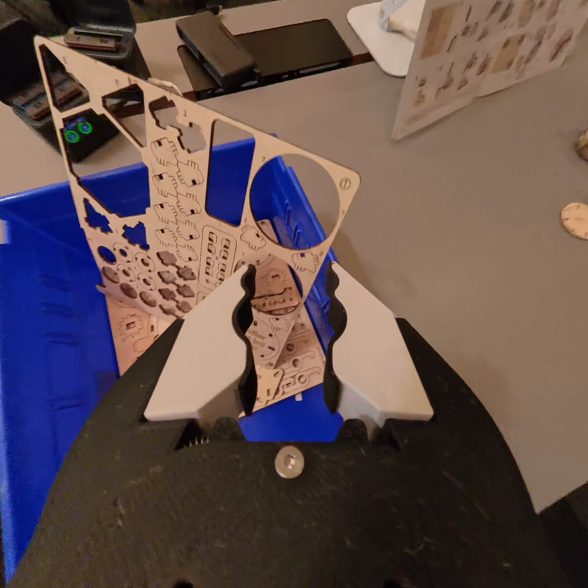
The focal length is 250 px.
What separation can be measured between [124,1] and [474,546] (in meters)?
0.504

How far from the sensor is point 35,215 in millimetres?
186

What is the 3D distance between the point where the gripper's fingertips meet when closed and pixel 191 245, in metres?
0.075

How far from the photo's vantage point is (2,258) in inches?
6.43

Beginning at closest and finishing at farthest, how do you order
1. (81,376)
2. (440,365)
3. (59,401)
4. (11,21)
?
(440,365) → (59,401) → (81,376) → (11,21)

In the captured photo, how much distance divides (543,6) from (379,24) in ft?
0.702

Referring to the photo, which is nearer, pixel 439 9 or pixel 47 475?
pixel 47 475

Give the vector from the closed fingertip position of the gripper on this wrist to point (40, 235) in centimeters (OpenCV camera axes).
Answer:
(-20.2, -3.2, 4.4)

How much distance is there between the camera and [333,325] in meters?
0.112

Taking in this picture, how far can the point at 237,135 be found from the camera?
328 mm

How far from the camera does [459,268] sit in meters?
0.291

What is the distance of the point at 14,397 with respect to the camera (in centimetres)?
14.2

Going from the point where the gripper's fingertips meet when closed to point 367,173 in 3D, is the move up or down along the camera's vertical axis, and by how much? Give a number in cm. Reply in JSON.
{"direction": "up", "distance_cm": 14.3}

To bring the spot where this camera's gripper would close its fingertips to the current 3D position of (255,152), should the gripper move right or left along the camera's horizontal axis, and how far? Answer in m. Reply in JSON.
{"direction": "left", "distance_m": 0.020}

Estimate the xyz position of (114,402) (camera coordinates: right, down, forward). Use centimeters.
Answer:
(-4.7, 2.9, 6.5)

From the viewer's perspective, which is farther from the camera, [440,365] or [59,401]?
[59,401]

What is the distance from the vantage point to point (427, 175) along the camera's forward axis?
1.076 ft

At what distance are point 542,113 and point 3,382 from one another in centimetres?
67.6

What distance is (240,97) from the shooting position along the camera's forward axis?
1.136 ft

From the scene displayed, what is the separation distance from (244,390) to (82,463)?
0.037 m

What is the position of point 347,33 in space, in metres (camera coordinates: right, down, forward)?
(0.087, -0.424, 0.401)

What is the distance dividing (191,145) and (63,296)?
235 millimetres

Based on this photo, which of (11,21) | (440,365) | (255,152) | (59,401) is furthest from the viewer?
(11,21)

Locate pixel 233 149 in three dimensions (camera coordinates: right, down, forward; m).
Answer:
(-0.048, -0.116, 0.198)

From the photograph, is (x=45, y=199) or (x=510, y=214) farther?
(x=510, y=214)

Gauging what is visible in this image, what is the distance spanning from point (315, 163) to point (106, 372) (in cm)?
32.4

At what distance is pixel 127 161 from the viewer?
0.306 m
